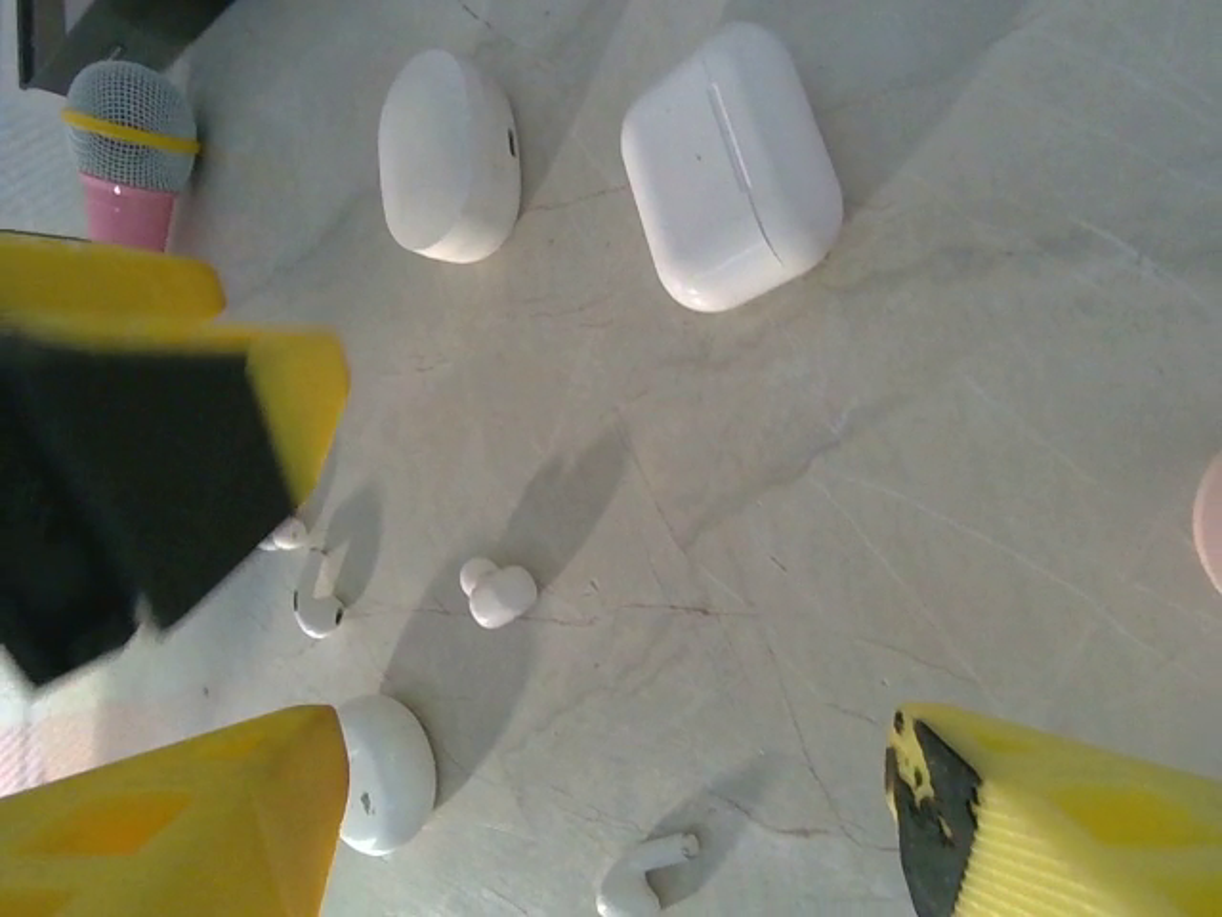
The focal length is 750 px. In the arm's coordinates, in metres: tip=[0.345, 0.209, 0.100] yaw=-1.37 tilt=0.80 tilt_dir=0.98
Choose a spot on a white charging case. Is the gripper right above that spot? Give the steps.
White charging case: at (447, 134)
Going straight down, the gripper lands at: (849, 642)
Gap right in the picture ≈ -0.097 m
Gap up in the picture ≈ 0.134 m
Picture right, in the arm's axes = (cos(yaw), sin(yaw)) = (cos(-1.37), sin(-1.37)) = (0.199, -0.980)
Picture up, in the arm's axes = (-sin(yaw), cos(yaw)) = (0.980, 0.199)
Move = gap right × picture right + gap up × picture up = -0.097 × (0.199, -0.980) + 0.134 × (0.980, 0.199) = (0.112, 0.122) m
Goal = tip + move = (0.345, 0.209) + (0.112, 0.122) = (0.457, 0.331) m
Distance to move = √(0.112² + 0.122²) = 0.166 m
Lined up (within 0.02 m)? 0.166 ≥ 0.02, so no
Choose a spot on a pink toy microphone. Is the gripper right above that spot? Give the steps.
Pink toy microphone: at (128, 123)
Going straight down, the gripper lands at: (849, 642)
Gap right in the picture ≈ -0.286 m
Gap up in the picture ≈ 0.196 m
Picture right, in the arm's axes = (cos(yaw), sin(yaw)) = (cos(-1.37), sin(-1.37)) = (0.199, -0.980)
Picture up, in the arm's axes = (-sin(yaw), cos(yaw)) = (0.980, 0.199)
Move = gap right × picture right + gap up × picture up = -0.286 × (0.199, -0.980) + 0.196 × (0.980, 0.199) = (0.135, 0.319) m
Goal = tip + move = (0.345, 0.209) + (0.135, 0.319) = (0.480, 0.528) m
Distance to move = √(0.135² + 0.319²) = 0.346 m
Lined up (within 0.02 m)? 0.346 ≥ 0.02, so no
